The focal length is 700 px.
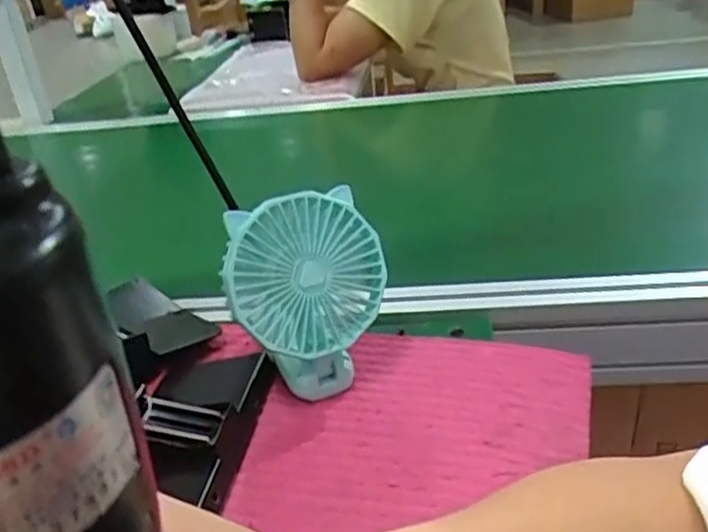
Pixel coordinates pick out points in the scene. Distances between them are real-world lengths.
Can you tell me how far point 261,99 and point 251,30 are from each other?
61.7 cm

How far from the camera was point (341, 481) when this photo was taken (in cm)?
38.7

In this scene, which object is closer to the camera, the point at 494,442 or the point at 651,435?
the point at 494,442

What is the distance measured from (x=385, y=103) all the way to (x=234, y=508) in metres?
0.78

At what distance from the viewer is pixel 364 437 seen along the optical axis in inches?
16.47

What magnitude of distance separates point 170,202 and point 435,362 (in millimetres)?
915

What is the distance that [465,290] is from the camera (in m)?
0.57

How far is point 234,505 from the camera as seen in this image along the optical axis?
0.38 meters

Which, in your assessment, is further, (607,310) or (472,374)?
(607,310)

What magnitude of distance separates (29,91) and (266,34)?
0.68 m

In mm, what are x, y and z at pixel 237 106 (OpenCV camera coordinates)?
(-196, -268, 1175)

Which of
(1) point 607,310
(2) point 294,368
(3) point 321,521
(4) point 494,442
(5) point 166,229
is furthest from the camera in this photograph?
(5) point 166,229

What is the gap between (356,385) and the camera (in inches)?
18.45

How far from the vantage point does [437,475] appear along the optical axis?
1.256ft

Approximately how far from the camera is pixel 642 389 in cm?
57.4

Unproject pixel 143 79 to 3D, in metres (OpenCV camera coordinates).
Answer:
(-0.456, -0.406, 1.518)

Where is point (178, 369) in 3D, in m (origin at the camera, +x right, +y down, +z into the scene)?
(-0.126, 0.074, 0.501)

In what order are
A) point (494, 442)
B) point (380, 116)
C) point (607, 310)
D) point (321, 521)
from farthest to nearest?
point (380, 116) > point (607, 310) > point (494, 442) > point (321, 521)

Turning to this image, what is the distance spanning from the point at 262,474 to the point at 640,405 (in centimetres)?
34.6

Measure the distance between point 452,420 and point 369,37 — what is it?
100.7 cm

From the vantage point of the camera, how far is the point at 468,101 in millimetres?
1039

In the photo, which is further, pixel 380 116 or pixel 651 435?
pixel 380 116

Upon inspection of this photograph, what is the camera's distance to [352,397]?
45.4 centimetres
